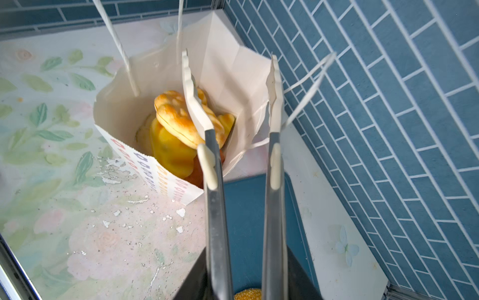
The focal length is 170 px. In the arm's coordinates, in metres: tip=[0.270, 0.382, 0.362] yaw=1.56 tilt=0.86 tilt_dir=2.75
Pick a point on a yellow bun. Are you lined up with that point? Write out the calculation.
Yellow bun: pixel (173, 117)
Where the gripper would land if it went straight down: (183, 225)
Error right in the picture ≈ -0.045 m
Error up in the picture ≈ 0.122 m
Picture right, in the arm's axes = (cos(yaw), sin(yaw)) = (cos(1.56), sin(1.56)) = (0.011, 1.000)
Picture up, in the arm's axes = (-sin(yaw), cos(yaw)) = (-1.000, 0.011)
Move = error right · picture right + error up · picture up = -0.045 · (0.011, 1.000) + 0.122 · (-1.000, 0.011) = (-0.122, -0.044) m
Goal = tip + move = (0.270, 0.382) + (-0.122, -0.044) = (0.148, 0.338) m
Distance to move = √((-0.122)² + (-0.044)²) = 0.130 m
Lined up (within 0.02 m)? 0.130 ≥ 0.02, so no
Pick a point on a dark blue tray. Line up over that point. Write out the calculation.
Dark blue tray: pixel (245, 192)
Where the gripper would land if it went straight down: (183, 225)
Error right in the picture ≈ 0.157 m
Error up in the picture ≈ 0.078 m
Picture right, in the arm's axes = (cos(yaw), sin(yaw)) = (cos(1.56), sin(1.56)) = (0.011, 1.000)
Picture up, in the arm's axes = (-sin(yaw), cos(yaw)) = (-1.000, 0.011)
Move = error right · picture right + error up · picture up = 0.157 · (0.011, 1.000) + 0.078 · (-1.000, 0.011) = (-0.076, 0.158) m
Goal = tip + move = (0.270, 0.382) + (-0.076, 0.158) = (0.194, 0.540) m
Distance to move = √((-0.076)² + 0.158²) = 0.175 m
Lined up before the move (within 0.02 m)? 0.175 ≥ 0.02, so no
